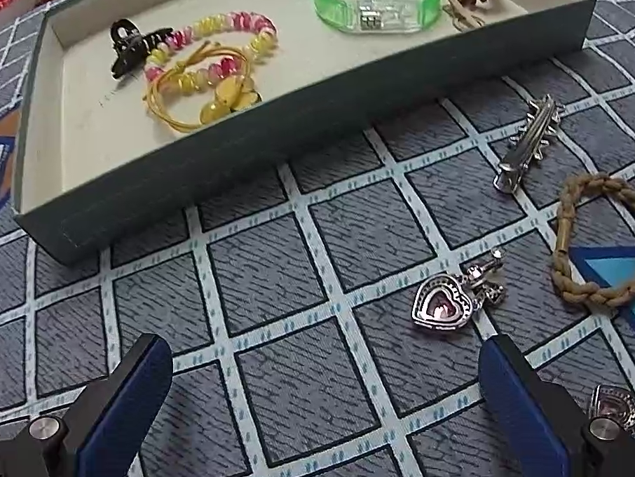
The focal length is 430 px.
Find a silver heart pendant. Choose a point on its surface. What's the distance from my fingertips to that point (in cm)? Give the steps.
Where the fingertips would meet: pixel (323, 334), depth ≈ 13.1 cm
Silver heart pendant: pixel (442, 306), depth ≈ 12.7 cm
Forward = object depth - fingertip depth = 12.7 - 13.1 = -0.4 cm
Right of the fingertips ≈ 3.6 cm
Down from the fingertips ≈ -0.9 cm
Straight-line distance = √(forward² + right² + down²) = √((-0.4)² + 3.6² + (-0.9)²) = 3.7 cm
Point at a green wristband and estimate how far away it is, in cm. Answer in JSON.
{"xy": [372, 15], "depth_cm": 20.6}
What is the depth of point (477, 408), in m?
0.111
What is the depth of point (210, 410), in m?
0.118
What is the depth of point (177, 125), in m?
0.176
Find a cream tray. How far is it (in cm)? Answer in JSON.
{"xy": [92, 132], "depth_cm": 19.6}
